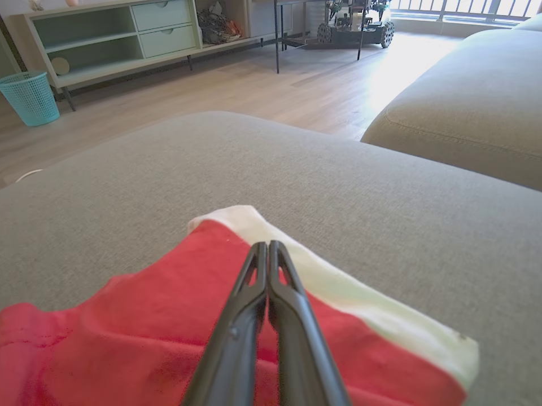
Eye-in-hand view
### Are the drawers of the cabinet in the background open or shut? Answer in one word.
Shut

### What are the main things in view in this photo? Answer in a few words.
Red and white cloth, gripper, grey upholstered seating, cabinet, bin, wooden floor

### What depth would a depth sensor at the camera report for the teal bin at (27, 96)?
146 cm.

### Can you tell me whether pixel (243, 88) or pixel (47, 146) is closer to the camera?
Pixel (47, 146).

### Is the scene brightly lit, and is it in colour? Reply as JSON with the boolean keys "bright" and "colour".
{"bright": true, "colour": true}

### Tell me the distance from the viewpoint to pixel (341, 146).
34 cm.

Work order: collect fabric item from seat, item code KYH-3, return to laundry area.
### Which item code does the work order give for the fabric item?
The work order gives the item code KYH-3.

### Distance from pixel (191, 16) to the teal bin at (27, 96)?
124 cm.

